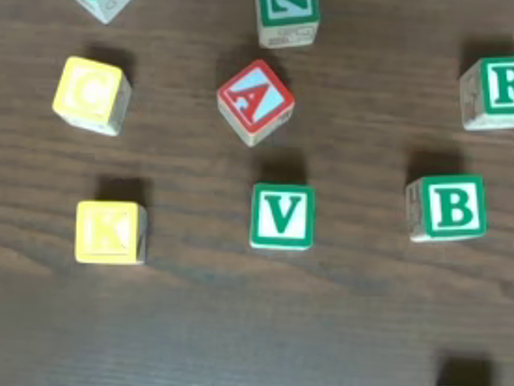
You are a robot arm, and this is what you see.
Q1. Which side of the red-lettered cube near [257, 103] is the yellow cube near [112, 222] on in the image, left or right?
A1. left

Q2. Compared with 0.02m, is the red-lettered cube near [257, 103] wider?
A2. yes

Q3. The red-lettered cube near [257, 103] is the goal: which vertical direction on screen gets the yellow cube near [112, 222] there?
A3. up

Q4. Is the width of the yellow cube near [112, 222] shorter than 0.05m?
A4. yes

